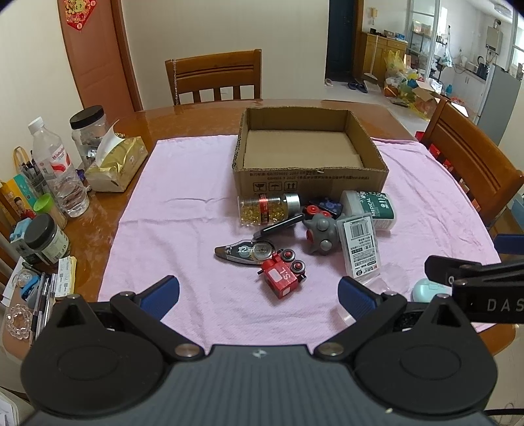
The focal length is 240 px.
Which is narrower when measured in real life, the gold tissue pack or the grey toy? grey toy
Taking the grey toy as the reference point, is the pink cloth seen at x=180, y=212 to the right or to the left in the picture? left
Would the gold tissue pack have to shift to the right or to the left to be centred horizontally in the shot? right
Using the grey toy as the origin, is the gold tissue pack up or down along the image's vertical axis? up
